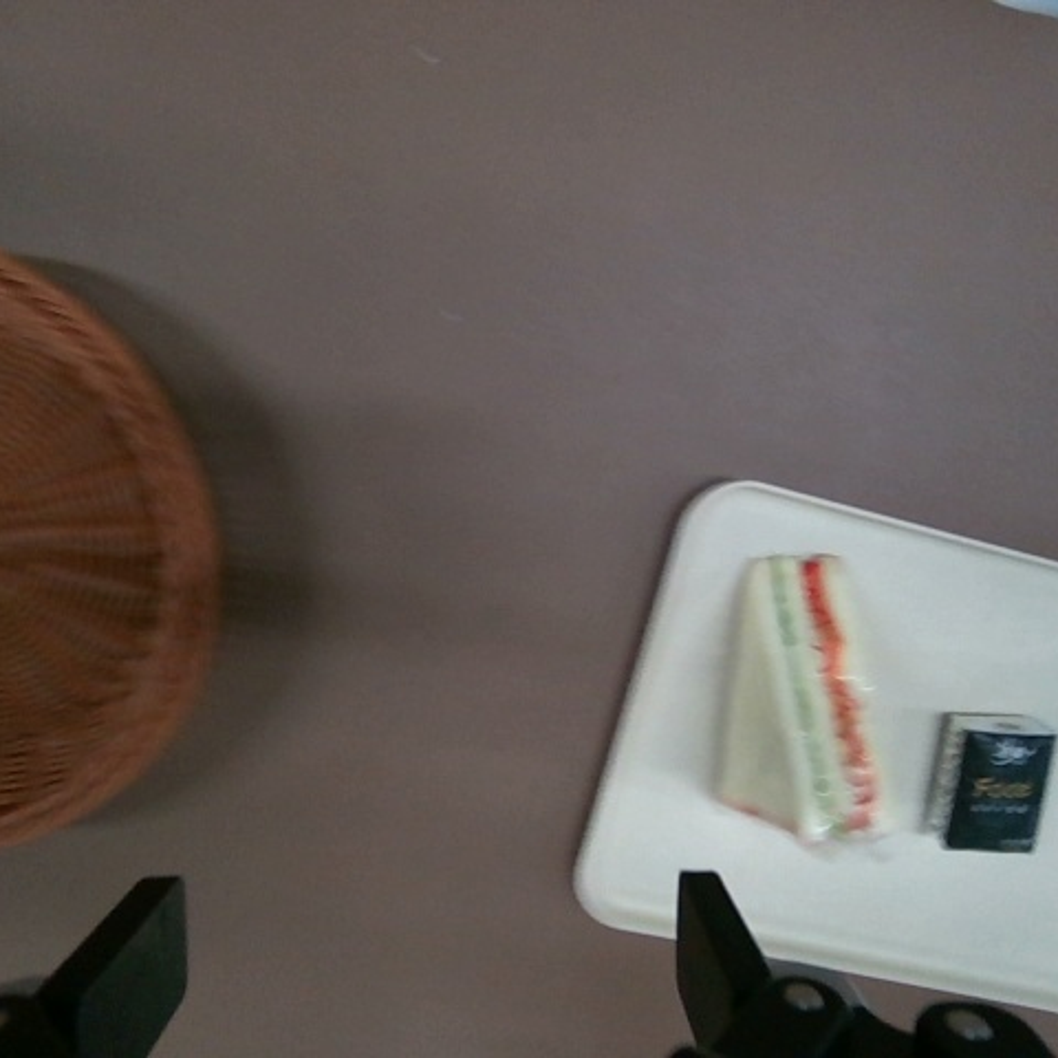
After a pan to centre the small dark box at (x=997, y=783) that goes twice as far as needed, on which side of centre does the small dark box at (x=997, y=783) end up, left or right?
left
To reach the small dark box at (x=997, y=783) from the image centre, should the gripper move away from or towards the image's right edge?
towards
